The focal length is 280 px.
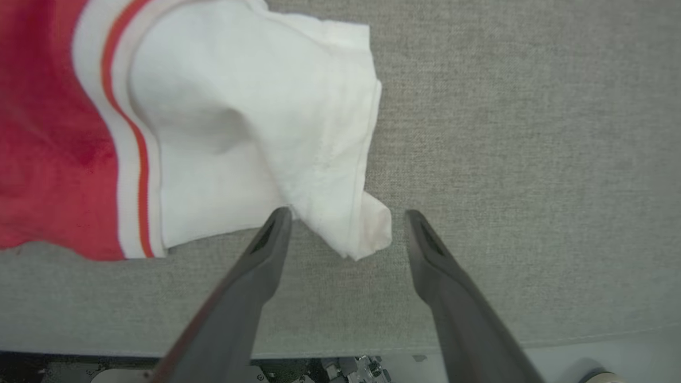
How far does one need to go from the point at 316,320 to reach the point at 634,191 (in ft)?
0.556

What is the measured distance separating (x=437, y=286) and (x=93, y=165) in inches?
5.34

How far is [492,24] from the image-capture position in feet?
0.390

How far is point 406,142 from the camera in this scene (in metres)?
0.124

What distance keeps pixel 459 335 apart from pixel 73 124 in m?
0.148

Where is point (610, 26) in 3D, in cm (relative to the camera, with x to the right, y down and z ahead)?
(12.4, -7.6, 12.3)

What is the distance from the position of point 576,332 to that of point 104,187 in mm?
247

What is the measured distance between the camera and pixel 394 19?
11.6 cm

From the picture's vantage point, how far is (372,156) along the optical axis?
123mm

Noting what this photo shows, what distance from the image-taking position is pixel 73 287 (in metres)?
0.127

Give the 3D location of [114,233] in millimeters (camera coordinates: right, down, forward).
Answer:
(-96, 18, 115)

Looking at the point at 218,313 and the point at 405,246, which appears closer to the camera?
the point at 218,313

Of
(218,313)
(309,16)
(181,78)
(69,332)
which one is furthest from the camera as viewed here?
(69,332)

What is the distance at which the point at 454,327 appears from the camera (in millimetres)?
64

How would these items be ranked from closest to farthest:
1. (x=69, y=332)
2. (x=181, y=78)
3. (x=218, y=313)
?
1. (x=218, y=313)
2. (x=181, y=78)
3. (x=69, y=332)

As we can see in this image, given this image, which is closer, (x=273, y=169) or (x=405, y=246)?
(x=273, y=169)

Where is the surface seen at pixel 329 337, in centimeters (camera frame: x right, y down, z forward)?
(-0.5, 7.6, 14.5)

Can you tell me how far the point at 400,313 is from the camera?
14.4cm

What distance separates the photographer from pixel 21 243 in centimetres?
12.0

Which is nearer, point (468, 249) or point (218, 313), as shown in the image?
point (218, 313)

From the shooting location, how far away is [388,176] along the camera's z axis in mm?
125

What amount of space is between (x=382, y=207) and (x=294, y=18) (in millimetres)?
86

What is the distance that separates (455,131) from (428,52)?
3.6 cm
